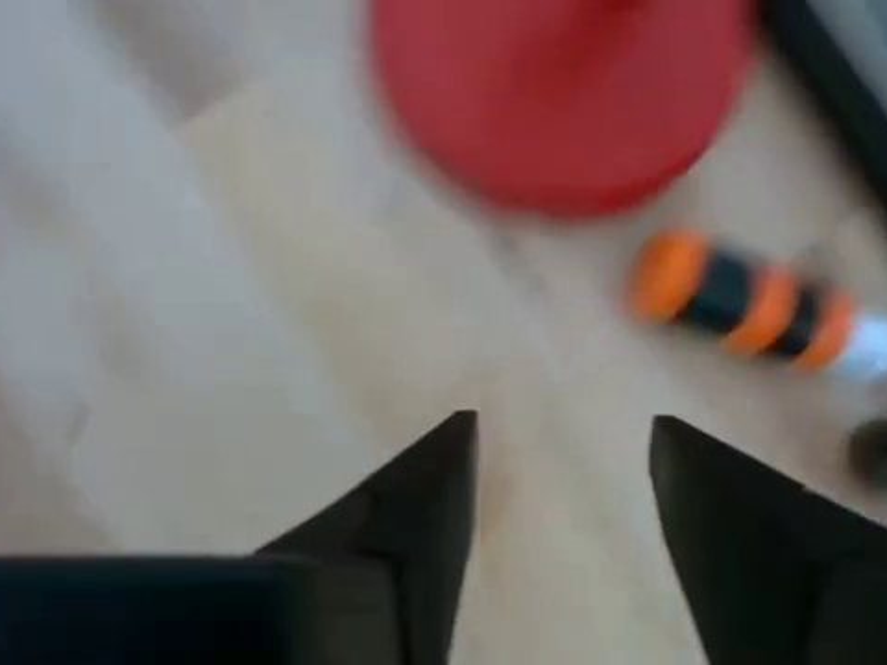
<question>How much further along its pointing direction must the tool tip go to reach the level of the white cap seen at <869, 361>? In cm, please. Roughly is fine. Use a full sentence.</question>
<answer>The remaining forward travel before the fingers are even with the white cap seen at <869, 361> is 12 centimeters.</answer>
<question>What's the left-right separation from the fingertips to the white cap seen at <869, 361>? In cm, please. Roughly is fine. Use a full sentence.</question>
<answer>I need to move sideways to line up with the white cap seen at <869, 361>, and the move is 13 centimeters to the right.</answer>
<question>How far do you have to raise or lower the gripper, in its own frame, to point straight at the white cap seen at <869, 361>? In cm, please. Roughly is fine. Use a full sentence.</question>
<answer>For the arm to point straight at the white cap seen at <869, 361>, its up/down shift in the gripper's frame is 4 centimeters down.</answer>
